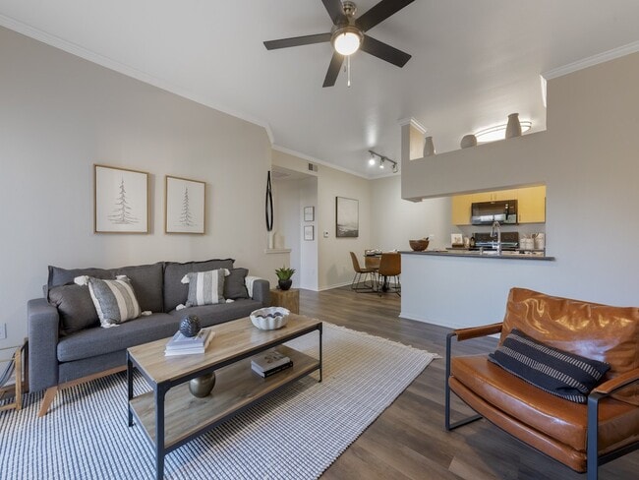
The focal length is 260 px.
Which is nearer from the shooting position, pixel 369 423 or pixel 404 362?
pixel 369 423

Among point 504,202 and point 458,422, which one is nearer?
point 458,422

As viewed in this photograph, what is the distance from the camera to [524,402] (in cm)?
117

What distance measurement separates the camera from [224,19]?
2020 millimetres

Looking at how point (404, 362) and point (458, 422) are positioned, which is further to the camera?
point (404, 362)

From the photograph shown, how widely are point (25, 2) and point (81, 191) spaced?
1.38m

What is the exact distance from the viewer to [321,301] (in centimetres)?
479

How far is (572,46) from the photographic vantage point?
2295 mm

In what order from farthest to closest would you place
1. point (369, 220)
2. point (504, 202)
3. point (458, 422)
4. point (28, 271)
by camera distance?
point (369, 220) → point (504, 202) → point (28, 271) → point (458, 422)

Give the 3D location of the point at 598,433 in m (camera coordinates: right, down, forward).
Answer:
(1.05, 0.73, 0.99)

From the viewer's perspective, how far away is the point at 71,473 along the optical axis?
1.29 m

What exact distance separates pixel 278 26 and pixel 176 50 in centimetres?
101

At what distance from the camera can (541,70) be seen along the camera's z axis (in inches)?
103

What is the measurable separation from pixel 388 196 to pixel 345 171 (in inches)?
52.6

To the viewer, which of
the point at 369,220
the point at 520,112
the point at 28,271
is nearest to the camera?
the point at 28,271

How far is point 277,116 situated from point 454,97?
88.8 inches

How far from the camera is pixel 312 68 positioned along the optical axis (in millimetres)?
2602

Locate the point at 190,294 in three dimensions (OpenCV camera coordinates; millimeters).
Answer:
(-1305, 551, 2654)

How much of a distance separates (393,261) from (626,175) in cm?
318

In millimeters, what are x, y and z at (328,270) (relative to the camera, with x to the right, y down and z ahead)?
(212, 703, 5969)

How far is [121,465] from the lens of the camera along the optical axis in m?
1.33

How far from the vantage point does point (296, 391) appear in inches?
78.0

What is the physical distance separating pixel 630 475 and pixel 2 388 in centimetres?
383
